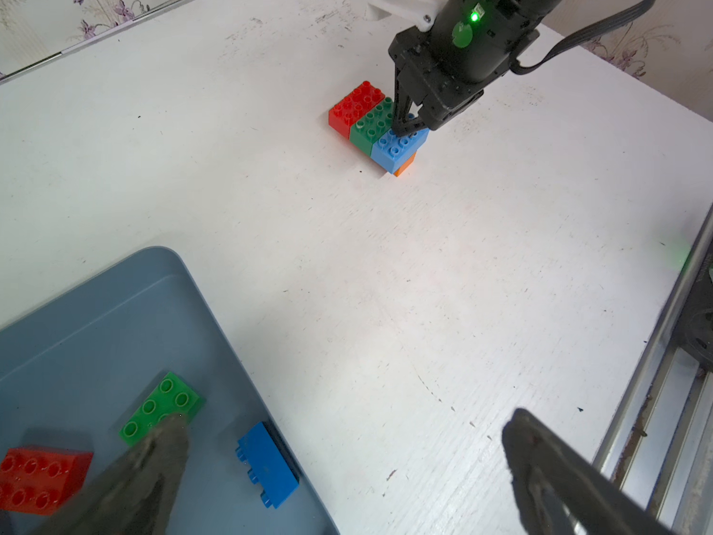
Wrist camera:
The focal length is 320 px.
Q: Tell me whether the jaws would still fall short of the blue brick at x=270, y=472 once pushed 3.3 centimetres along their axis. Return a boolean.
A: True
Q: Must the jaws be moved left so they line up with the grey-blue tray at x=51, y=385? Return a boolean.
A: True
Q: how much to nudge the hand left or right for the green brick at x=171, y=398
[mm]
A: Around 133 millimetres to the left.
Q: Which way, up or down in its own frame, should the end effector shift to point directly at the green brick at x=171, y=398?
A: For pointing at the green brick at x=171, y=398, the required vertical shift in the gripper frame is down.
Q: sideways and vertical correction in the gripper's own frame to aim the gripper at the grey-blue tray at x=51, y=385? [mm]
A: You'd move 242 millimetres to the left and 124 millimetres down.
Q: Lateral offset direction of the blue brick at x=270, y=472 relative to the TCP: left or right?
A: Left!
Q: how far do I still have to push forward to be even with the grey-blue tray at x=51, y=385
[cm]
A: About 12.1 centimetres.
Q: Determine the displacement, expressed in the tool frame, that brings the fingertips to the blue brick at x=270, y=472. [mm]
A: In the gripper frame, the offset from the fingertips to the blue brick at x=270, y=472 is 53 millimetres to the left, 138 millimetres down and 66 millimetres forward.
